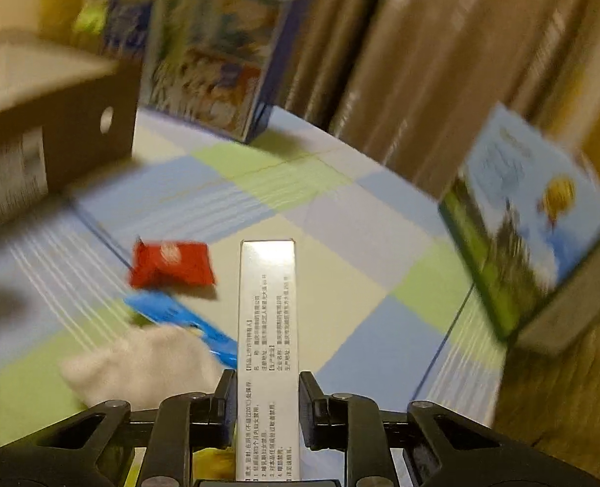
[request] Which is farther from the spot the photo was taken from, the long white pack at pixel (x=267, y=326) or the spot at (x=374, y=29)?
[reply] the spot at (x=374, y=29)
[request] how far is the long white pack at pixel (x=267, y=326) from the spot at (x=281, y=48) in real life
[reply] 40.7 cm
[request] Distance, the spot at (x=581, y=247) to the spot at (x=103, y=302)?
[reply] 42.1 cm
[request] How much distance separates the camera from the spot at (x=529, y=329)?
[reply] 33.9 cm
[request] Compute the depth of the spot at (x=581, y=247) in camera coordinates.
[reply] 27.7 cm
